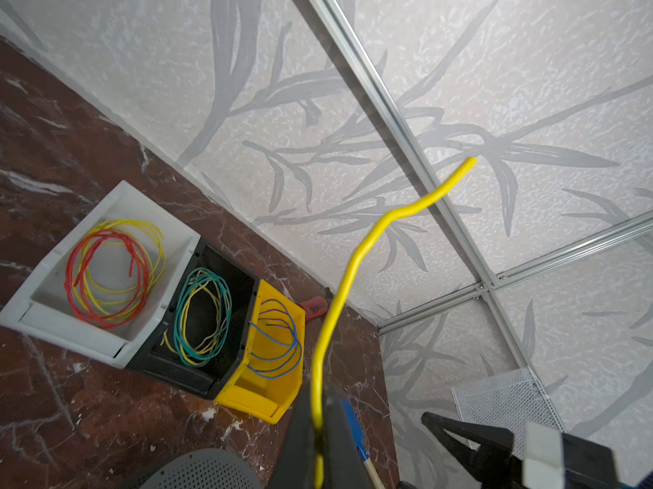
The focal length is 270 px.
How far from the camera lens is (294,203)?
0.662 meters

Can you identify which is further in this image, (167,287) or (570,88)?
(570,88)

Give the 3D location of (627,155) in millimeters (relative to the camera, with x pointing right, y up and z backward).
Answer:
(636, 177, -596)

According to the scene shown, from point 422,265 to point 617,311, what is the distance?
0.438m

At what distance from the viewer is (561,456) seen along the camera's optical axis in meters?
0.180

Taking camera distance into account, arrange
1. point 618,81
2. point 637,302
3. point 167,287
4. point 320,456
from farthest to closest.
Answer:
point 637,302
point 618,81
point 167,287
point 320,456

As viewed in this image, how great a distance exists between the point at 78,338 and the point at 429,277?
2.705 feet

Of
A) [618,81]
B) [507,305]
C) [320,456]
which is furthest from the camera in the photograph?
[507,305]

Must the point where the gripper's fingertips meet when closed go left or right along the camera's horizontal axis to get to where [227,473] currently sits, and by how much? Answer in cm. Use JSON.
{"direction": "left", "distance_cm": 11.1}

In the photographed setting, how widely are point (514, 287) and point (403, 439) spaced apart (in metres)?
0.529

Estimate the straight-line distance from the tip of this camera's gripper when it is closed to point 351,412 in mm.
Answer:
638

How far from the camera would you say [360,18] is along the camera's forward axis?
430 mm

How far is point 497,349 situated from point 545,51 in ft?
2.166

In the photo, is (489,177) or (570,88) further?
(489,177)

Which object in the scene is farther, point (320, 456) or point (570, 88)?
point (570, 88)

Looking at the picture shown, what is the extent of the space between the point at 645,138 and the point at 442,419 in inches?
27.63

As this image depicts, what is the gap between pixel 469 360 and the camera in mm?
803

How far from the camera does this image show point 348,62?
16.94 inches

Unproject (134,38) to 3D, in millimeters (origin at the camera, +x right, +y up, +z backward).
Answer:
(-309, 311, -432)

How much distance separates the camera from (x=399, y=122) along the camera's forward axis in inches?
19.41

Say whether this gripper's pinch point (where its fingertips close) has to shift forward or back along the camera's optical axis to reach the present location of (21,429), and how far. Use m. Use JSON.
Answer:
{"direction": "forward", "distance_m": 0.157}

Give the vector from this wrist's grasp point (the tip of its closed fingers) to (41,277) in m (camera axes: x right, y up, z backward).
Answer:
(-0.272, 0.021, -0.163)

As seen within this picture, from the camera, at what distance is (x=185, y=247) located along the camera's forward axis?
1.297ft

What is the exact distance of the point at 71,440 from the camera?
27.4 centimetres

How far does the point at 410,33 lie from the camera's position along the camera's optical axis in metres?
0.445

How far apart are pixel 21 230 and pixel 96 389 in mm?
196

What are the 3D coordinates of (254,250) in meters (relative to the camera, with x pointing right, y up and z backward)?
(-0.166, -0.013, -0.626)
